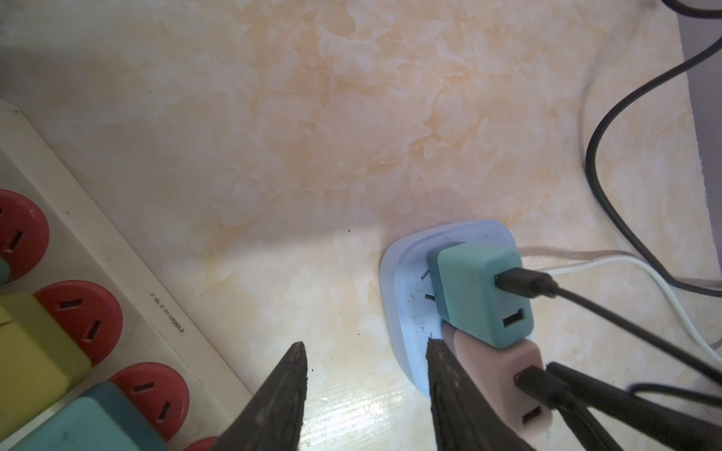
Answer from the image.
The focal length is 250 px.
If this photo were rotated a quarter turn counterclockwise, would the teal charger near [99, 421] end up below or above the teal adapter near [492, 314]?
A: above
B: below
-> B
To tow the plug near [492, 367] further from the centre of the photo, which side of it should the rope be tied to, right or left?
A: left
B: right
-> B
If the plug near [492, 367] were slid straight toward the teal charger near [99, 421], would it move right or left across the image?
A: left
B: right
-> A
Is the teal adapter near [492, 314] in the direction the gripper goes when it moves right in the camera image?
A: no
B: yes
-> B
